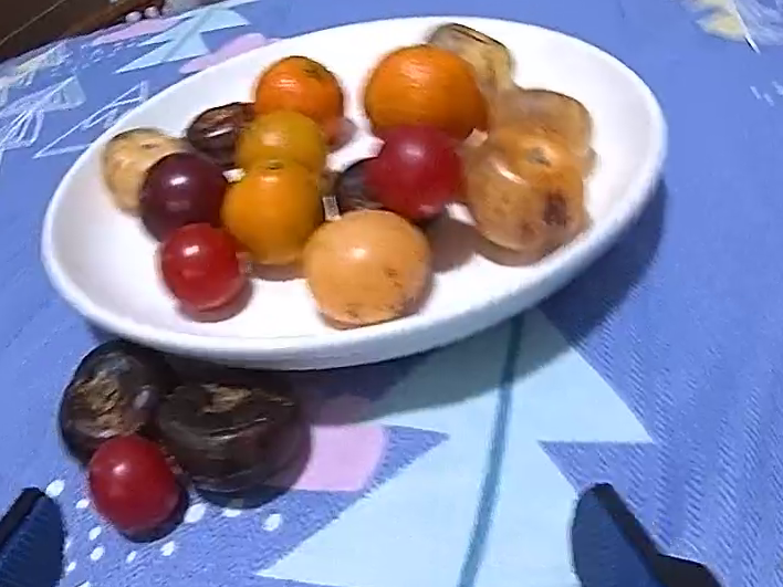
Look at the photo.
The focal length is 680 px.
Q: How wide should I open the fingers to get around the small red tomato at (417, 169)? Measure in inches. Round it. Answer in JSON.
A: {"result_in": 1}
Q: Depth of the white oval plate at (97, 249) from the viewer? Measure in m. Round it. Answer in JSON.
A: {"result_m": 0.27}
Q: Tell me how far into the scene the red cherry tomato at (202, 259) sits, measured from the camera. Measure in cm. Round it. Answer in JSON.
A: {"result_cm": 23}
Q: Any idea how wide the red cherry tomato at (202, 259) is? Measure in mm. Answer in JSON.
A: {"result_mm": 28}
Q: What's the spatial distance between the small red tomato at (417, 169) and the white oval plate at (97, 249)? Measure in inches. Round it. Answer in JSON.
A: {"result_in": 5}
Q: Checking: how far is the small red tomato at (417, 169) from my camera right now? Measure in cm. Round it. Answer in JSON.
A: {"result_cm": 21}
